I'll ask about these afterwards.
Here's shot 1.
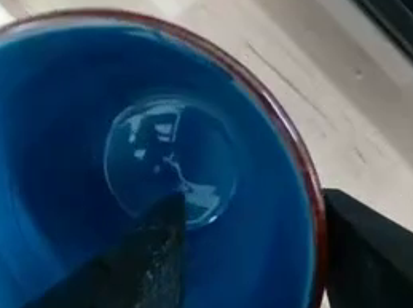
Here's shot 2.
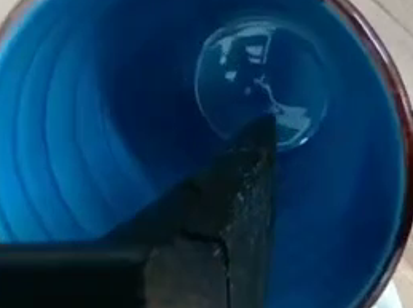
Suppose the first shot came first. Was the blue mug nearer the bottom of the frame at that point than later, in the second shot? yes
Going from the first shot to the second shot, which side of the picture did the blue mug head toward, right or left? right
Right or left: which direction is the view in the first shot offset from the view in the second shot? right
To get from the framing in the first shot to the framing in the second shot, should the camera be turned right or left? left
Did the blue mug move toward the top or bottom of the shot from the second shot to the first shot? bottom
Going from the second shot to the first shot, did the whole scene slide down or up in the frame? down
